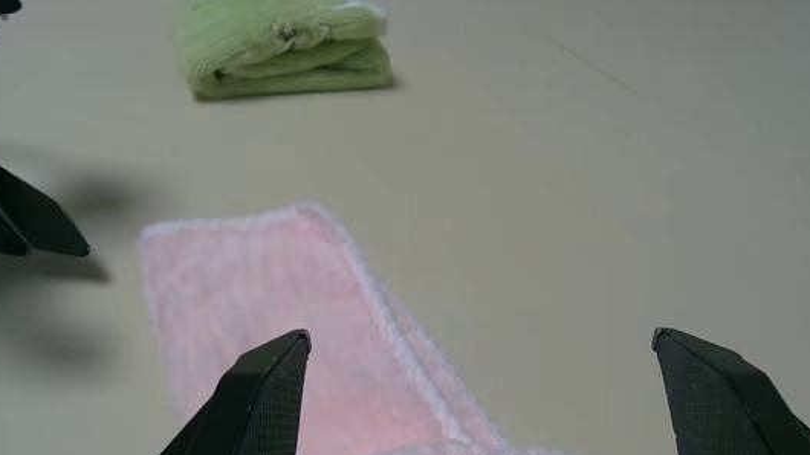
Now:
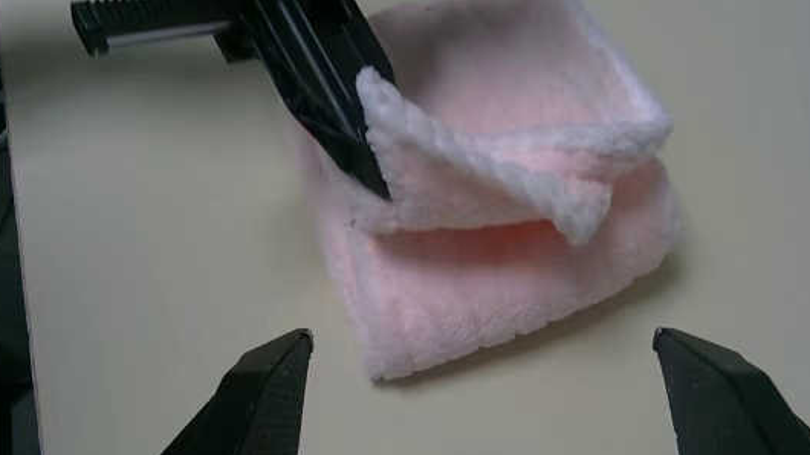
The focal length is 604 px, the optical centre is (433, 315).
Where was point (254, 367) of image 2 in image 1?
on the gripper
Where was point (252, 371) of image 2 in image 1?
on the gripper
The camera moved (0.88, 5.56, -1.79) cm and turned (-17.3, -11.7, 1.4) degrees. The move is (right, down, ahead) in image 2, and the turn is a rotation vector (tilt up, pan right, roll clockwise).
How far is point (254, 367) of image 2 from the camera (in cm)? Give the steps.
Match in image 1: it moves with the camera, so can't triangulate
Estimated depth ≈ 10.6 cm
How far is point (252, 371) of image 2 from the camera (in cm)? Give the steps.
Match in image 1: it moves with the camera, so can't triangulate
Estimated depth ≈ 10.3 cm
